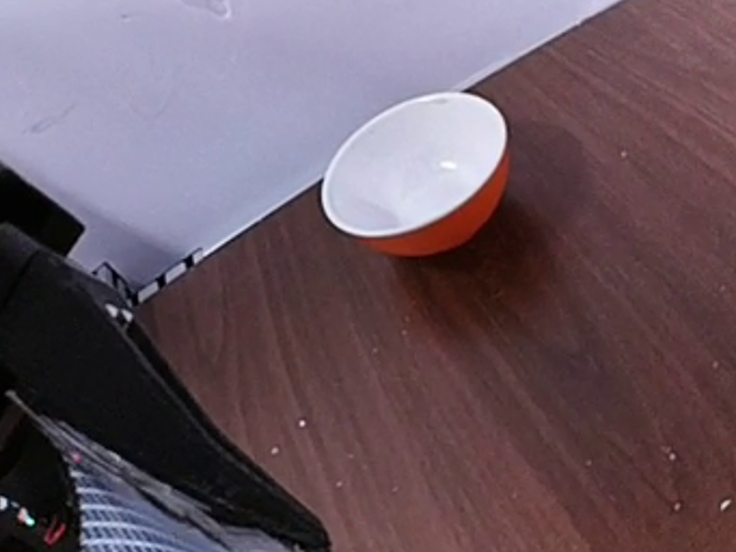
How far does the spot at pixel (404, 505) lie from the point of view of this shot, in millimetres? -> 352
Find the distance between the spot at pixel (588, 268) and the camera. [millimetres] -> 391
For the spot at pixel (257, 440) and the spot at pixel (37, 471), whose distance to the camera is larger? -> spot at pixel (257, 440)
